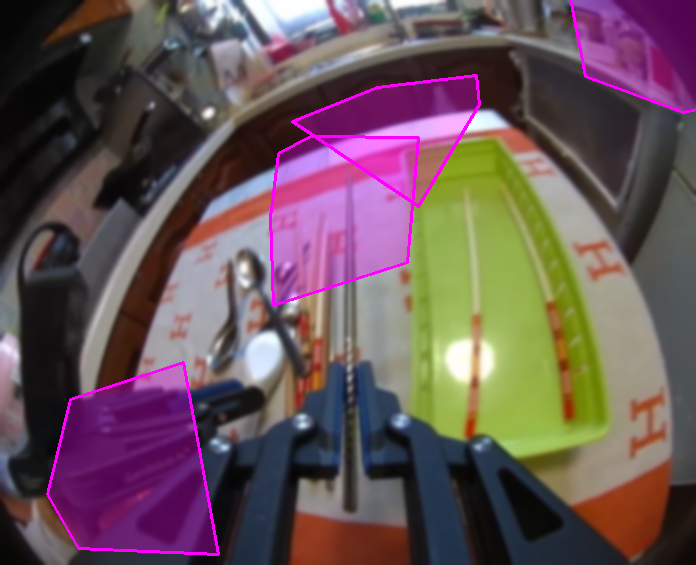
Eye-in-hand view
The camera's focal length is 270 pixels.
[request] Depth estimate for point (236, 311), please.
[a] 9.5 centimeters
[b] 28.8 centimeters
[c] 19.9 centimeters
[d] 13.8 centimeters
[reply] b
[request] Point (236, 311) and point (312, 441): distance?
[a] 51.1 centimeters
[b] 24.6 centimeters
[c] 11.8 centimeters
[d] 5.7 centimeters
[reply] b
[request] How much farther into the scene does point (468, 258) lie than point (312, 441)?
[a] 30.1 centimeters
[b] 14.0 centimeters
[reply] b
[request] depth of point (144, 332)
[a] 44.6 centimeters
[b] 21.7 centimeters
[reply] a
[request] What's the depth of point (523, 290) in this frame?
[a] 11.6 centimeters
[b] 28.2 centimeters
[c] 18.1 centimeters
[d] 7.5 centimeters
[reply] c
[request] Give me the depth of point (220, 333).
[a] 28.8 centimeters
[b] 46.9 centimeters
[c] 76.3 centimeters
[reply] a
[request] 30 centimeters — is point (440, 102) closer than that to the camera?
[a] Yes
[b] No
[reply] b
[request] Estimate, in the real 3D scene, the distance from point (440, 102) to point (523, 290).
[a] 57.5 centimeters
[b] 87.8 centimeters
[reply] b
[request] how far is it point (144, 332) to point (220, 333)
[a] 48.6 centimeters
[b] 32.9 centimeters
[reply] b
